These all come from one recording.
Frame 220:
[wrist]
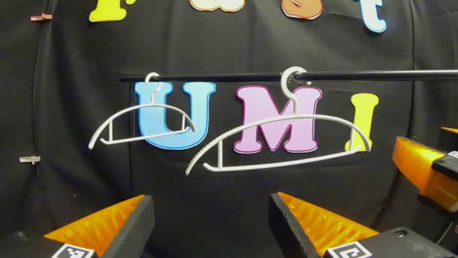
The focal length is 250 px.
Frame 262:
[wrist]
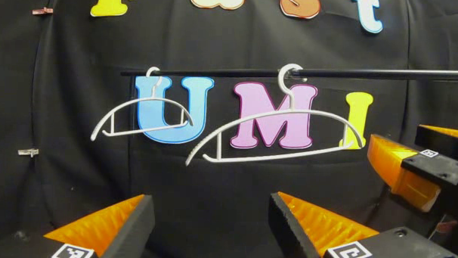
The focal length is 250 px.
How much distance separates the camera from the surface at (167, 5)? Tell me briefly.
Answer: Its depth is about 88.9cm.
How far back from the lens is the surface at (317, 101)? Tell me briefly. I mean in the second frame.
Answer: I'd estimate 98.0cm.
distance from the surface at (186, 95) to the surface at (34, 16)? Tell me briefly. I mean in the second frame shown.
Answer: About 84.0cm, straight-line.
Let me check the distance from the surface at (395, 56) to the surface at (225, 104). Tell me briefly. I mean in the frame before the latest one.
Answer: Estimated: 86.8cm.
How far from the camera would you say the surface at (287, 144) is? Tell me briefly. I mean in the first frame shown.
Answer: About 96.9cm from the camera.
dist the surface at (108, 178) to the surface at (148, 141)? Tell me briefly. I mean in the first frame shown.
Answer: Close to 27.9cm.
